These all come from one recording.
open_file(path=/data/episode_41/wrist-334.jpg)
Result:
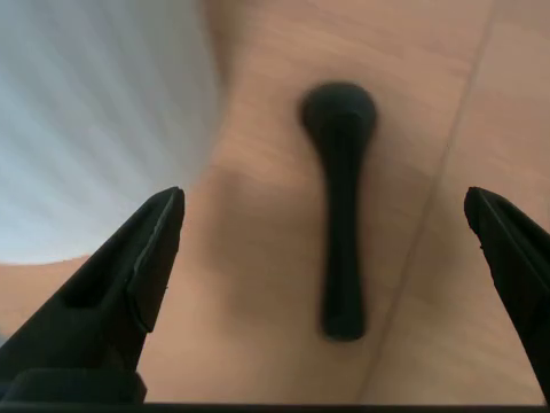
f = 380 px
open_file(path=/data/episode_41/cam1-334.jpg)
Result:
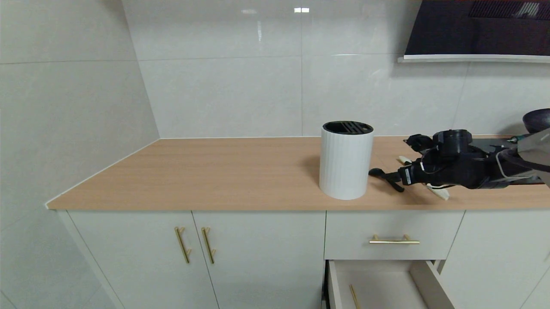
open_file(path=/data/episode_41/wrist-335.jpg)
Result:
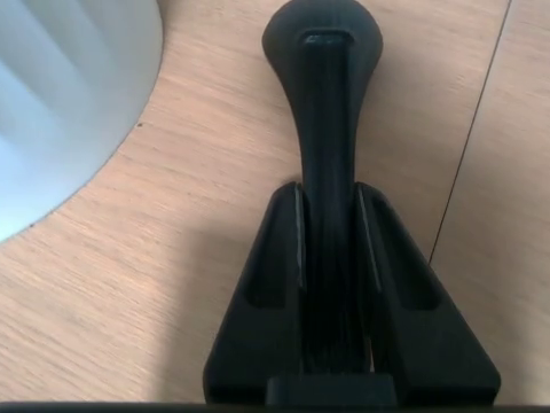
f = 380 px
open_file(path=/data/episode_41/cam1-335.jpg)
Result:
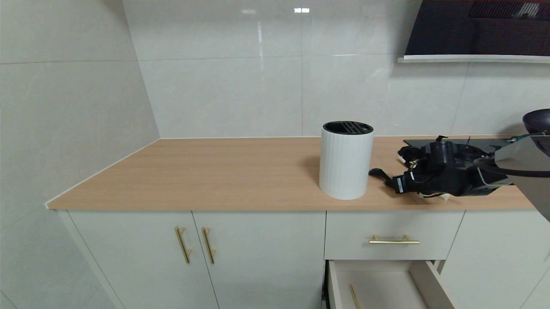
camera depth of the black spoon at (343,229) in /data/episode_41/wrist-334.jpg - 0.17 m
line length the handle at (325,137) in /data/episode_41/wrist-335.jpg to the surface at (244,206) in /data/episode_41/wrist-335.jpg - 0.04 m
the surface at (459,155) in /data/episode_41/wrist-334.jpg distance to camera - 0.19 m
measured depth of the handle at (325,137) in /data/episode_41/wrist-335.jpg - 0.12 m
